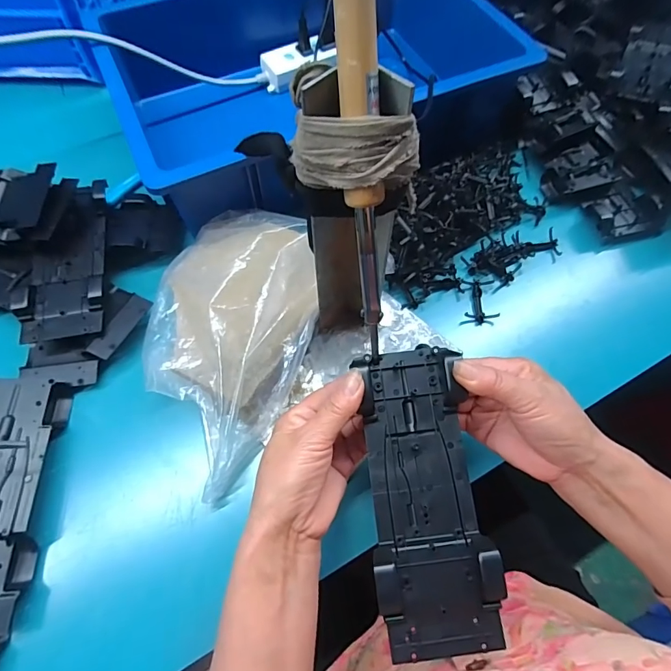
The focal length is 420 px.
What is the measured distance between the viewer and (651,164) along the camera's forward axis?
1.575 ft

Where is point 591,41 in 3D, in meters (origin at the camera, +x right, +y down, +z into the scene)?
(0.334, -0.385, 0.551)

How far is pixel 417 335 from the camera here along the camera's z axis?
1.386 feet

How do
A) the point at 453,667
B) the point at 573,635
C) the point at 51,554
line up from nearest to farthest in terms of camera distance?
the point at 573,635 → the point at 453,667 → the point at 51,554

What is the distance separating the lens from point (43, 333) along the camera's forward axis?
0.395m

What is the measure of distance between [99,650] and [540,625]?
329mm

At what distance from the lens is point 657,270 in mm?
477

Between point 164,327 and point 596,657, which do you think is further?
point 164,327

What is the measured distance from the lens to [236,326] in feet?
1.283

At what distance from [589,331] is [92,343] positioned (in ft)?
1.612

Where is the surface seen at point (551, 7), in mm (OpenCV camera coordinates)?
(298, -453, 582)

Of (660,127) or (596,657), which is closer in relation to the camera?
(596,657)

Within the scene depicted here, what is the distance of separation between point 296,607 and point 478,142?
516mm

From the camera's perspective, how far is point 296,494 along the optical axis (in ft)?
0.875

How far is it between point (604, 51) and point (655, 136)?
186 millimetres

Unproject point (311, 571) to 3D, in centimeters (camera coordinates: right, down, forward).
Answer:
(-1.6, 15.8, 28.1)

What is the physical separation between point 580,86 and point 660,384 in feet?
2.935

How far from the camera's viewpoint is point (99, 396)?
0.403 metres

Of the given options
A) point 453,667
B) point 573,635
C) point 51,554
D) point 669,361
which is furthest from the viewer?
point 669,361

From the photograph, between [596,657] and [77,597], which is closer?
[596,657]

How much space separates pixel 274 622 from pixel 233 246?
0.307 metres

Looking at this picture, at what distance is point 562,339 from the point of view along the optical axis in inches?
16.98

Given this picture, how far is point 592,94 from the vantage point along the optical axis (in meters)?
0.536
